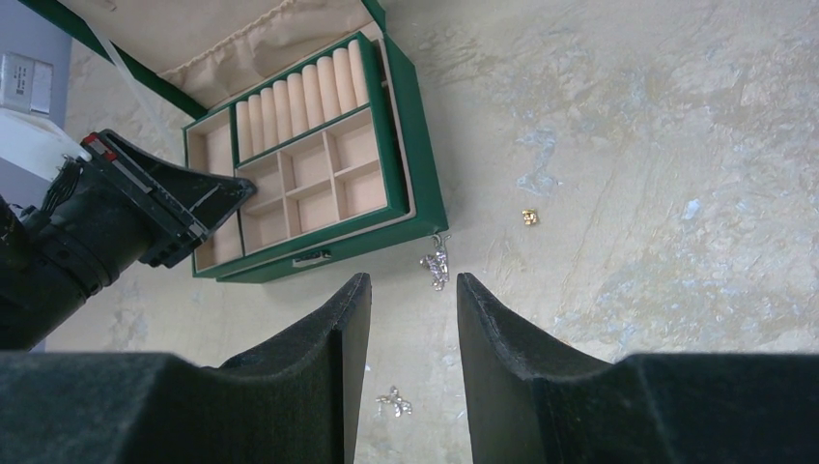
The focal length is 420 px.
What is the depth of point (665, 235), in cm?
30.3
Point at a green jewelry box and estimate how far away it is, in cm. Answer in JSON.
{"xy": [339, 168], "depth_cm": 36.8}
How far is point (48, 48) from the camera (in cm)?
73.1
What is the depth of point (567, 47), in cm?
35.1
